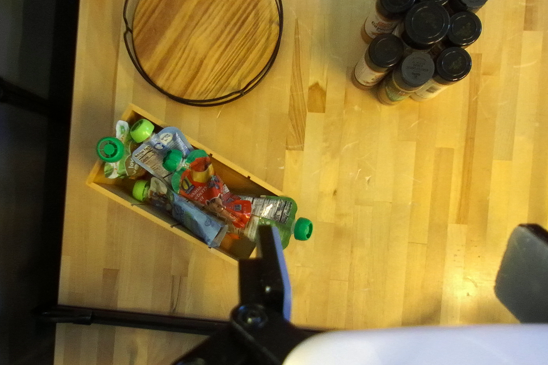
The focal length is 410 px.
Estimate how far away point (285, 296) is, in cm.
11.2
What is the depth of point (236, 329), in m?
0.10
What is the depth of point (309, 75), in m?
0.64
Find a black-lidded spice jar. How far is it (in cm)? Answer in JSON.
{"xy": [385, 50], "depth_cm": 52.1}
